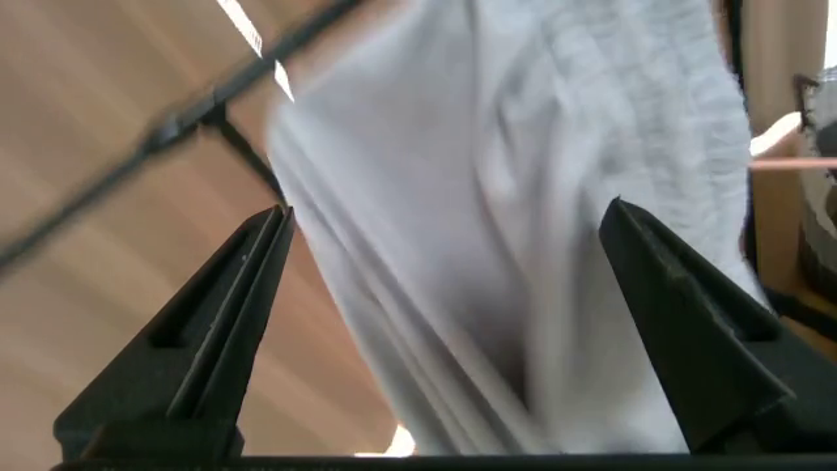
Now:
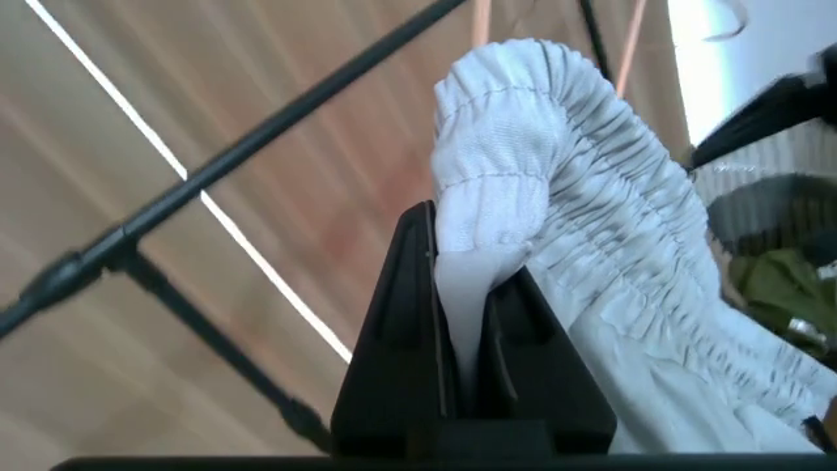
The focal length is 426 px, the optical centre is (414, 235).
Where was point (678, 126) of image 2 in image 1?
[812, 20]
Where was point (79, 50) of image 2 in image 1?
out of view
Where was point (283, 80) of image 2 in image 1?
out of view
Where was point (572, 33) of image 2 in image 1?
out of view
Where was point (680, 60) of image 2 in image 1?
out of view
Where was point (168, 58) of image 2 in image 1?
out of view
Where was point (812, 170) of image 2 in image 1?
out of view
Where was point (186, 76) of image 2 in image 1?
out of view
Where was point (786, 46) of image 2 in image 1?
out of view
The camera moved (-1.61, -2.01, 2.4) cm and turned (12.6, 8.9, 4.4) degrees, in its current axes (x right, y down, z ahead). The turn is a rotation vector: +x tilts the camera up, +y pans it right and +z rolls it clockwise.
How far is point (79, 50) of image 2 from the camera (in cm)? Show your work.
In image 1: out of view, so can't triangulate
Depth: about 56.0 cm
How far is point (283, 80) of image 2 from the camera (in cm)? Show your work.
In image 1: out of view, so can't triangulate
Depth: about 70.6 cm
